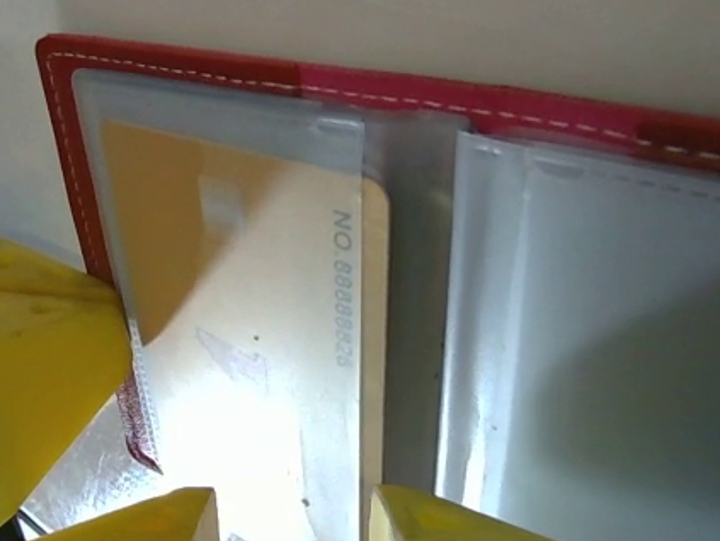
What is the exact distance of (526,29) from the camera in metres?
0.073

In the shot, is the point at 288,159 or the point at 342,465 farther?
the point at 342,465

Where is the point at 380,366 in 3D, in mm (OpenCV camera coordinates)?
(3, 13, 93)

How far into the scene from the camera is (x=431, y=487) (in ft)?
0.333

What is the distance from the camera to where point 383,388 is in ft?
0.311

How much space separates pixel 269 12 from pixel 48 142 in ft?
0.234

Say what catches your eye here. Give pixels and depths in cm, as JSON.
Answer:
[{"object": "tan credit card", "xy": [271, 398], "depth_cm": 11.0}]

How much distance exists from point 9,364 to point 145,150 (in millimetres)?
42

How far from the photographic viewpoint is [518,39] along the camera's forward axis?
0.074m

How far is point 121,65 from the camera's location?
0.352 feet

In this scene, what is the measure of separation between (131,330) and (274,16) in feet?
0.229

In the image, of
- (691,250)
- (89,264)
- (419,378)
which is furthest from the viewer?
(89,264)

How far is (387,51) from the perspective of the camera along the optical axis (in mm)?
83

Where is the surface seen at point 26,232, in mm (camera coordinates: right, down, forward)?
(-84, -10, 160)

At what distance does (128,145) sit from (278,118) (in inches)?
1.28

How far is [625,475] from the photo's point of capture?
0.084 meters

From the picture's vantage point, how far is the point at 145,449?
159mm

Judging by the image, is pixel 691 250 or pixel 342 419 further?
pixel 342 419
